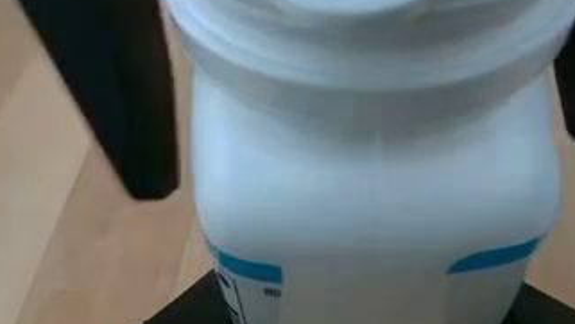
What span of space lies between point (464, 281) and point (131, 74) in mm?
41

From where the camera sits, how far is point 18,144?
21.4cm

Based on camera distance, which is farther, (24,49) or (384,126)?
(24,49)

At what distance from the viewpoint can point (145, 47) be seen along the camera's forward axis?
0.063 metres

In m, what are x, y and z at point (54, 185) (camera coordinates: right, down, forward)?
(-0.079, 0.008, 0.198)

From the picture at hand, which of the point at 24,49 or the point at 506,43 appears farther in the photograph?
the point at 24,49

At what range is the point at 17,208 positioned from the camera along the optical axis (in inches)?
7.70

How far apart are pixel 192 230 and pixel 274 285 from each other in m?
0.118

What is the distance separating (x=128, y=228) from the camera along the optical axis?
0.594ft

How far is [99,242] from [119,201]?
15 millimetres

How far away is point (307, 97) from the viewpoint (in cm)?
4.9

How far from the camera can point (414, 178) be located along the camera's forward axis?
0.053m

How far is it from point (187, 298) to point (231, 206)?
1.32 inches

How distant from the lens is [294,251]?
0.186 feet

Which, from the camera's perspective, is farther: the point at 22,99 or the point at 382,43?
the point at 22,99

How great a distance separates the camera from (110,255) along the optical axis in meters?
0.176

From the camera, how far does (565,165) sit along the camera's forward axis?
0.532 feet

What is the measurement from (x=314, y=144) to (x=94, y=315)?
0.133 meters

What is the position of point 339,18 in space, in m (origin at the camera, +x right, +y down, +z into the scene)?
(0.004, -0.010, 0.043)

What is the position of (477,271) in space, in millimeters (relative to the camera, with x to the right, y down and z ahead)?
(19, 11, 58)
